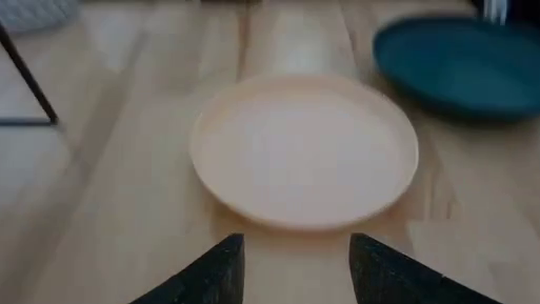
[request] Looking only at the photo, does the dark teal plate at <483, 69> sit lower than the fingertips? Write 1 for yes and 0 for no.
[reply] 0
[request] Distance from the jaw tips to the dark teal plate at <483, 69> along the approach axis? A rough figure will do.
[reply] around 31 centimeters
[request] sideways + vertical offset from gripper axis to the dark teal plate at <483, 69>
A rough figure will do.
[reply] 23 centimeters right and 6 centimeters up
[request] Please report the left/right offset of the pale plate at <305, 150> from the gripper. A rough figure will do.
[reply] 2 centimeters right
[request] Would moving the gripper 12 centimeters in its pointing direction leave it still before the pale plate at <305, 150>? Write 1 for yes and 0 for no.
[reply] 1
